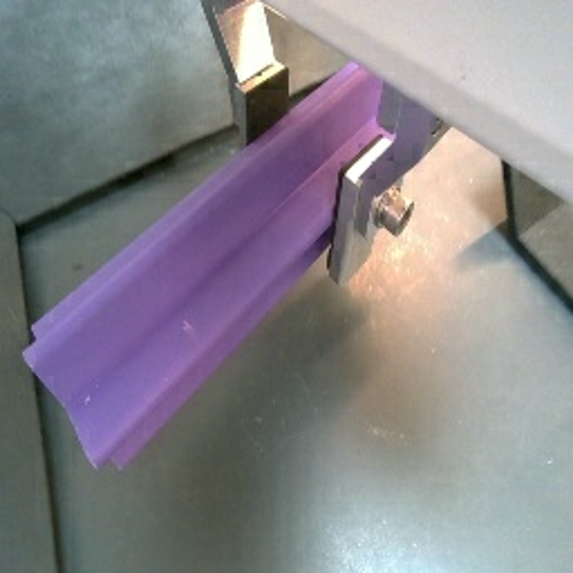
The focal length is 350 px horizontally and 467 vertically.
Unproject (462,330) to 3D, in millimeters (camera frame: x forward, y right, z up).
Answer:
(177, 93, -16)

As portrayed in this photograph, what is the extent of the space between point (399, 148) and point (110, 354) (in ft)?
0.355

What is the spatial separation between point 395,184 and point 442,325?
0.080m

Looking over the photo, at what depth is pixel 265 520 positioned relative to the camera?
0.142 meters

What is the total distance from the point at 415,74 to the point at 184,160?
0.649 feet

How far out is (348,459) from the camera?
0.496 feet

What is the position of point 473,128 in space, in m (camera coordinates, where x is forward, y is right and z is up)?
(0.060, 0.034, 0.021)

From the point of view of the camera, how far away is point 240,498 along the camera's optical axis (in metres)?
0.145

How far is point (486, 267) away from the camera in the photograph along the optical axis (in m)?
0.194

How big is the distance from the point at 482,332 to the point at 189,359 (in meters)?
0.146

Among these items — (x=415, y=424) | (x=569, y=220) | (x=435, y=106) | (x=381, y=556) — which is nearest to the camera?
(x=435, y=106)

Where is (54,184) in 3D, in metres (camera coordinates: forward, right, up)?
(0.208, -0.135, 0.047)

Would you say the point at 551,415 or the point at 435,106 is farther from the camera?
the point at 551,415

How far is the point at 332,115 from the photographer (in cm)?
15.2

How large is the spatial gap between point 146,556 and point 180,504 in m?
0.018

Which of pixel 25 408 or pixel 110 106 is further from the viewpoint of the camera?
pixel 110 106

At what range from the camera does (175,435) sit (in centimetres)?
15.7

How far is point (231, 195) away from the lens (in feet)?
0.417

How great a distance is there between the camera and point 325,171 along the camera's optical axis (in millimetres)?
154

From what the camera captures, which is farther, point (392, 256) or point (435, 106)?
point (392, 256)

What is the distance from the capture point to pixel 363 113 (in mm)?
165

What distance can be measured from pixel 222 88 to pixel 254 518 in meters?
0.196

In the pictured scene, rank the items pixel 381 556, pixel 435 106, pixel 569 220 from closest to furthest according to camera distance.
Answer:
1. pixel 435 106
2. pixel 381 556
3. pixel 569 220
